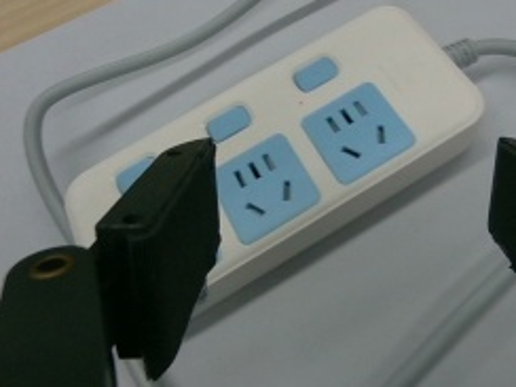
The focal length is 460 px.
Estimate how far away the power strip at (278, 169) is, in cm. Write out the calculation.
Real size ≈ 7.4 cm
Edges: (231, 86), (318, 239)
Apparent size = √((318 - 231)² + (239 - 86)²) = 176 px
Depth = focal length × real size / apparent size = 460 × 7.4 / 176 = 19.3 cm
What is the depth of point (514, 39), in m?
0.223
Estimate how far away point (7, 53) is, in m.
0.266
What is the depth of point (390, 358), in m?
0.170
